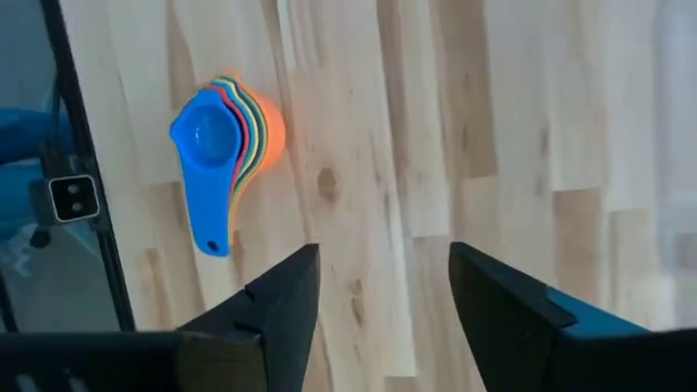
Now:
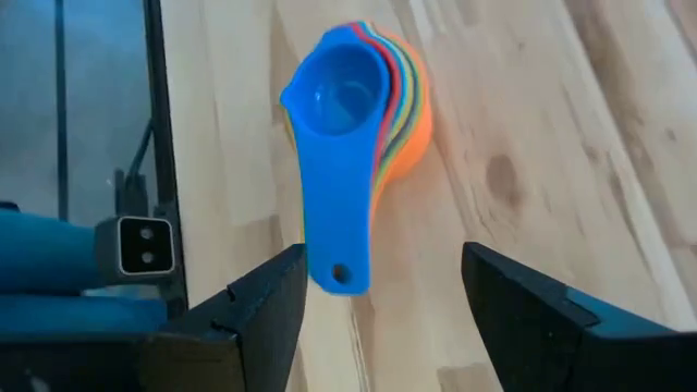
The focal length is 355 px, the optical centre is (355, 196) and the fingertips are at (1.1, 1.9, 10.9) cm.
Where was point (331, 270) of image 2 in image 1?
[207, 244]
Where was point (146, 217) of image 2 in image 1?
[71, 175]
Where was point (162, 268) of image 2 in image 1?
[90, 212]
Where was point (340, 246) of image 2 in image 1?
[211, 231]
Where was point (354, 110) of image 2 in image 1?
[220, 151]
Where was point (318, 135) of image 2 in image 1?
[197, 166]
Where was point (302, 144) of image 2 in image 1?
[186, 171]
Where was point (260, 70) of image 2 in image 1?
[158, 60]
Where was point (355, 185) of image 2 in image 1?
[220, 200]
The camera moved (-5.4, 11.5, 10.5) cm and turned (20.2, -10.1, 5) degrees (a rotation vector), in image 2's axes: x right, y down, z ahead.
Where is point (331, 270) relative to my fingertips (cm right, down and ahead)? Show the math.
In image 1: (207, 244)
Lens distortion: small
With the camera's turn undone = (207, 244) rotated by (-20.2, 10.1, -5) degrees = (274, 388)
Shift in y = 388 - 270 = 118 px
Pixels from centre = 388 - 196 = 192 px
Depth = (focal length * move down - pixels from centre * move ahead) / shift = (355 * 11.5 - 192 * 10.5) / 118 = (4082.5 - 2016) / 118 = 2066.5 / 118 = 17.5 cm
Right of the camera = (x - centre x) * depth / focal length = (331 - 355) * 17.5 / 355 = -1.2 cm
Down from the camera = (y - centre y) * depth / focal length = (270 - 196) * 17.5 / 355 = 3.6 cm
Offset = (right, down, depth) - fingertips = (-1.2, 3.6, 17.5) - (1.1, 1.9, 10.9) = (-2.3, 1.7, 6.6) cm
Between the fingers? no
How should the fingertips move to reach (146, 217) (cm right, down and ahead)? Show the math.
In image 1: (71, 175)
Lens distortion: small
With the camera's turn undone = (71, 175) rotated by (-20.2, 10.1, -5) degrees = (155, 320)
Shift in y = 320 - 217 = 103 px
Pixels from centre = 320 - 196 = 124 px
Depth = (focal length * move down - pixels from centre * move ahead) / shift = (355 * 11.5 - 124 * 10.5) / 103 = (4082.5 - 1302) / 103 = 2780.5 / 103 = 27.0 cm
Right of the camera ~ -16.1 cm
Down from the camera ~ 1.6 cm
Offset = (right, down, depth) - fingertips = (-16.1, 1.6, 27.0) - (1.1, 1.9, 10.9) = (-17.2, -0.3, 16.1) cm
Between the fingers? no
